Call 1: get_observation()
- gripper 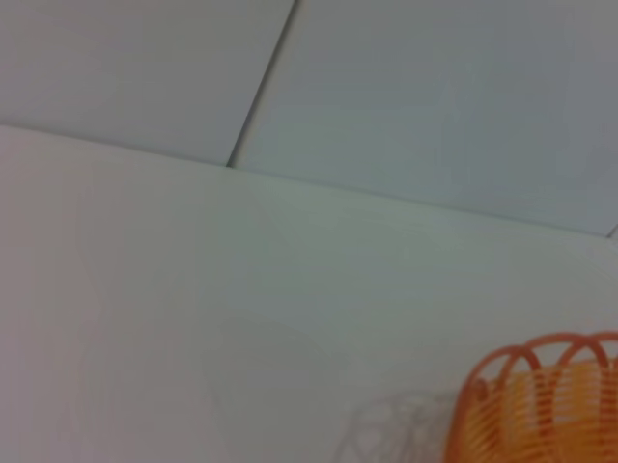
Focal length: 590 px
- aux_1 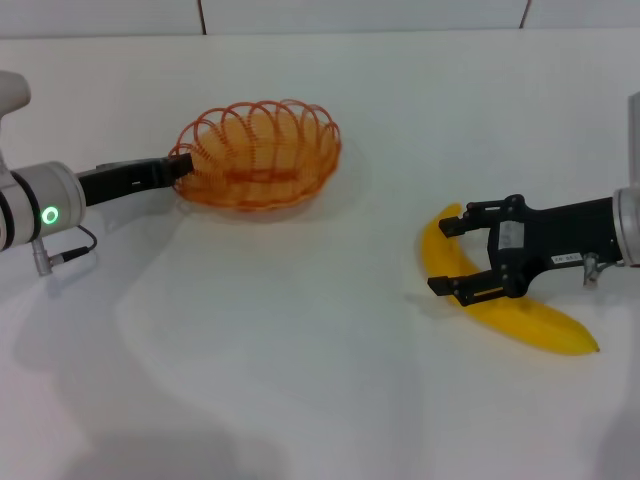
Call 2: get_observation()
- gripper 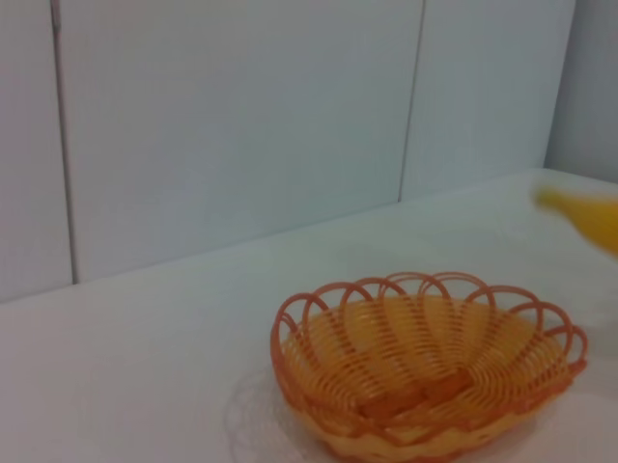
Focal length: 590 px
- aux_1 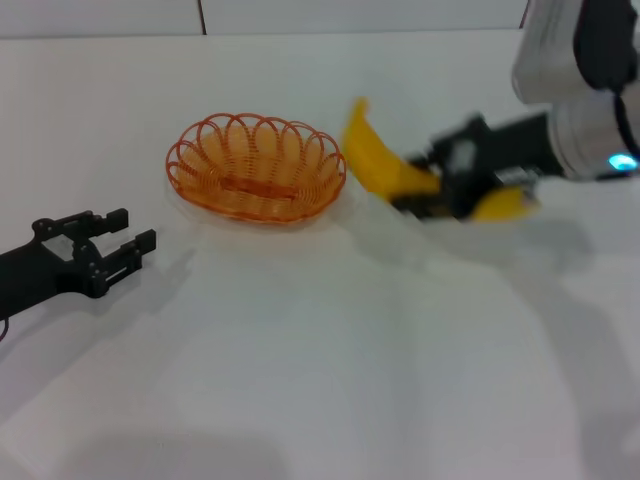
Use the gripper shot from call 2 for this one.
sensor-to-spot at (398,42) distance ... 583 millimeters
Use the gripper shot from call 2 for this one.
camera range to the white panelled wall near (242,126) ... 486 millimeters
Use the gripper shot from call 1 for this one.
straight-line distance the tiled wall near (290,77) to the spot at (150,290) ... 145 millimeters
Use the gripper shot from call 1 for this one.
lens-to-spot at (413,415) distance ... 254 millimeters
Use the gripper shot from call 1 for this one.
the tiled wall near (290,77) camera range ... 322 millimeters
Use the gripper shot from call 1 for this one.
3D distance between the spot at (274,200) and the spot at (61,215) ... 125 millimeters
